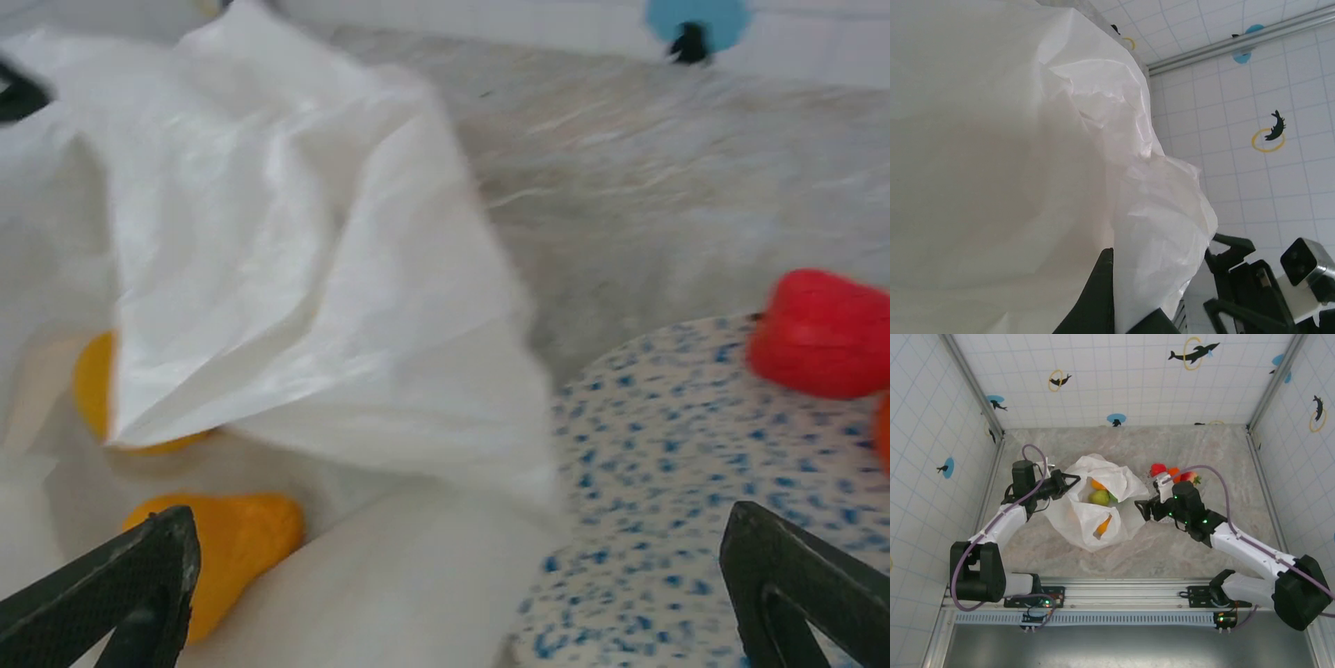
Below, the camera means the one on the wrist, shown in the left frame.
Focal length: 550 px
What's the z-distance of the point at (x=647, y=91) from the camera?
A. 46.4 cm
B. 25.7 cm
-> A.
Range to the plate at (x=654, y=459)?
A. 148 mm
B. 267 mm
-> B.
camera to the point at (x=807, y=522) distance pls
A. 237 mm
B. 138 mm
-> A.
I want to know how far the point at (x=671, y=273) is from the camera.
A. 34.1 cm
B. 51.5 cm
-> A.
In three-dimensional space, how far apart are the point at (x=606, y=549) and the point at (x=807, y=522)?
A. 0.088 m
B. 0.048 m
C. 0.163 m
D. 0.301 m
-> A.
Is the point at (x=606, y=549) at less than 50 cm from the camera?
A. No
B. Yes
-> B.
